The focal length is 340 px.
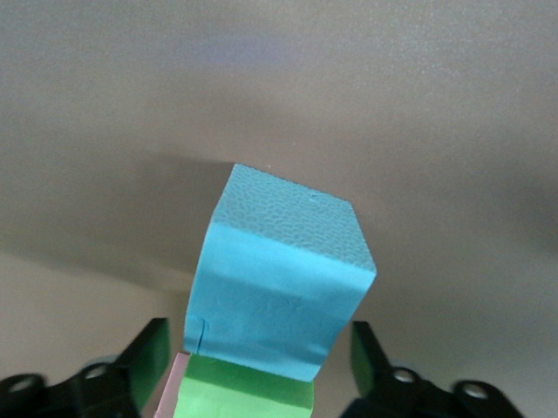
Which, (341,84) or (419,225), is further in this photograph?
(419,225)

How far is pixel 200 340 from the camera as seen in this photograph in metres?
0.125

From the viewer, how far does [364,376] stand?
129mm

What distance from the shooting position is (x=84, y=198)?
0.550 ft

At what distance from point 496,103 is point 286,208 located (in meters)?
0.098

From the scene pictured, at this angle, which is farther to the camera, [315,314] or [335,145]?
[335,145]

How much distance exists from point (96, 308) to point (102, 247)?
4.7cm

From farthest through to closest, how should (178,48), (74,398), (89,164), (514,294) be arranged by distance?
1. (514,294)
2. (89,164)
3. (178,48)
4. (74,398)

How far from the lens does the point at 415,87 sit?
137 mm

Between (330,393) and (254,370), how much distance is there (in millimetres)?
108

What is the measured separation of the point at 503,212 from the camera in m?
0.163

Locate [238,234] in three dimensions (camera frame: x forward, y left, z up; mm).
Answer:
(104, 13, -7)

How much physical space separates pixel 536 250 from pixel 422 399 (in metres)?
0.121

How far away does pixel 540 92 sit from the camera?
137 millimetres

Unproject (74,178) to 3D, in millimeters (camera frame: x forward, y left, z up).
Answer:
(163, 100, 17)

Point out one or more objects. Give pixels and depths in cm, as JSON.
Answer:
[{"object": "green block", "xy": [249, 396], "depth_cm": 14.1}, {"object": "light blue block", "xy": [279, 278], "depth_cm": 11.1}]

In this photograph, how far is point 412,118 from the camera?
0.143m

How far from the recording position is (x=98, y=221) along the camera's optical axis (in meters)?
0.173
